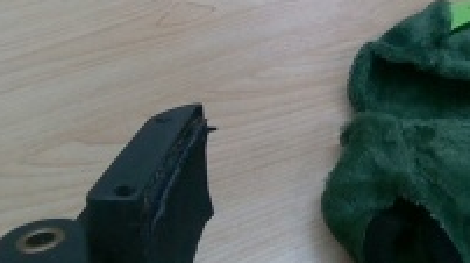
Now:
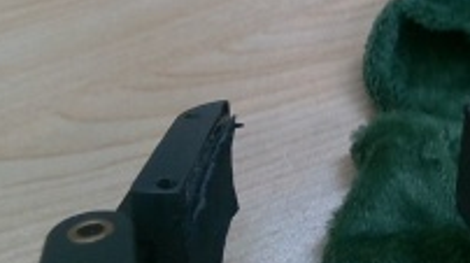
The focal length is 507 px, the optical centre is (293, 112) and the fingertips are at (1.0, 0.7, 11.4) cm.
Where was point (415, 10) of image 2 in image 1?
[381, 49]
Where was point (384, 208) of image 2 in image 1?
[360, 168]
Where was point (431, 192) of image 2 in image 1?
[390, 160]
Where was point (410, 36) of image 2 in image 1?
[379, 67]
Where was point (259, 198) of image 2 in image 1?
[279, 170]
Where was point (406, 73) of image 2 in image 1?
[376, 91]
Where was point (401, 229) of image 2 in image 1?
[370, 179]
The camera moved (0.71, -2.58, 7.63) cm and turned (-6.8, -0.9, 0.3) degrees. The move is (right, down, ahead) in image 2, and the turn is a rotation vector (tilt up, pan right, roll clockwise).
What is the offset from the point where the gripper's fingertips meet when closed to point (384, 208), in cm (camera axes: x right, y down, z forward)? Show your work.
Same point in image 1: (360, 168)
Lens distortion: small
Without the rotation = (360, 168) rotated by (6.8, 0.9, -0.3) degrees = (368, 107)
Disparity in y = 107 - 208 = -101 px
Pixels from centre = 107 - 112 = -5 px
Depth = (focal length · move down - pixels from centre · move ahead) / disparity = (507 · (-2.58) - (-5) · 7.63) / (-101) = (-1308.06 - (-38.15)) / (-101) = -1269.91 / (-101) = 12.6 cm
Right of the camera = (x - centre x) · depth / focal length = (384 - 293) · 12.6 / 507 = 2.3 cm
Down from the camera = (y - centre y) · depth / focal length = (208 - 112) · 12.6 / 507 = 2.4 cm
From the fingertips = (right, down, depth) - fingertips = (2.3, 2.4, 12.6) - (1.0, 0.7, 11.4) = (1.3, 1.7, 1.2) cm
Between the fingers? no
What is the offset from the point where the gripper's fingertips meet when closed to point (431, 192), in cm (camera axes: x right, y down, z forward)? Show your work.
Same point in image 1: (390, 160)
Lens distortion: small
Without the rotation = (390, 160) rotated by (6.8, 0.9, -0.3) degrees = (398, 99)
Disparity in y = 99 - 192 = -93 px
Pixels from centre = 99 - 112 = -13 px
Depth = (focal length · move down - pixels from centre · move ahead) / disparity = (507 · (-2.58) - (-13) · 7.63) / (-93) = (-1308.06 - (-99.19)) / (-93) = -1208.87 / (-93) = 13.0 cm
Right of the camera = (x - centre x) · depth / focal length = (431 - 293) · 13.0 / 507 = 3.5 cm
Down from the camera = (y - centre y) · depth / focal length = (192 - 112) · 13.0 / 507 = 2.1 cm
From the fingertips = (right, down, depth) - fingertips = (3.5, 2.1, 13.0) - (1.0, 0.7, 11.4) = (2.5, 1.4, 1.6) cm
Between the fingers? maybe
